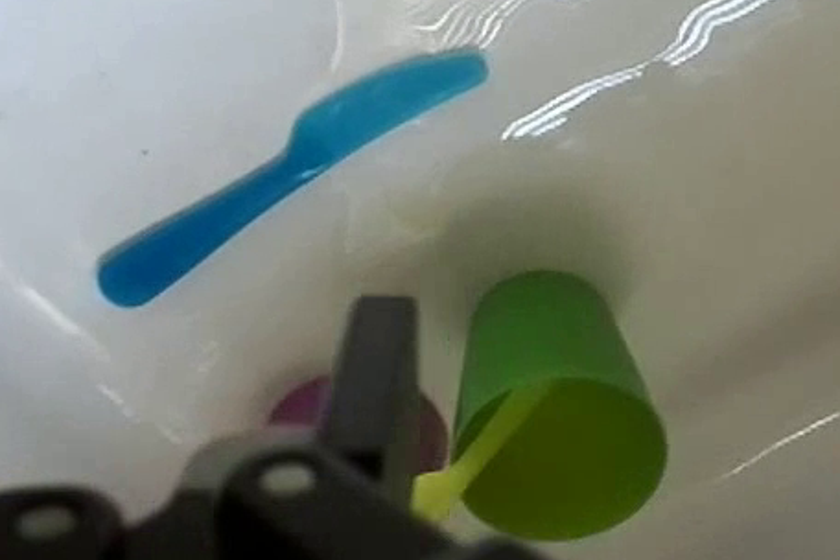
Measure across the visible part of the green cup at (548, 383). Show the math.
Real size ≈ 9.9 cm
Edges: (530, 274), (575, 537)
Size in pixels = √((575 - 530)² + (537 - 274)²) = 267 px
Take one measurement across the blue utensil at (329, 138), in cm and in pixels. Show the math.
Real size ≈ 16.8 cm
Edges: (100, 289), (463, 50)
Size in pixels = √((463 - 100)² + (289 - 50)²) = 435 px
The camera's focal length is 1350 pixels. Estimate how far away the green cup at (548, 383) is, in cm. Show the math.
Depth = focal length × real size / size in pixels = 1350 × 9.9 / 267 = 50.1 cm
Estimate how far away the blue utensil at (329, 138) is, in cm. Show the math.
Depth = focal length × real size / size in pixels = 1350 × 16.8 / 435 = 52.1 cm
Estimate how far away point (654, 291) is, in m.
0.543
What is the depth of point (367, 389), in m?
0.132
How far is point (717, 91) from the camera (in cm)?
49.7
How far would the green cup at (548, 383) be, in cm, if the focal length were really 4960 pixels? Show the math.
Depth = focal length × real size / size in pixels = 4960 × 9.9 / 267 = 183.9 cm
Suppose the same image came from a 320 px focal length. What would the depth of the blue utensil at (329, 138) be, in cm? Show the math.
Depth = focal length × real size / size in pixels = 320 × 16.8 / 435 = 12.4 cm
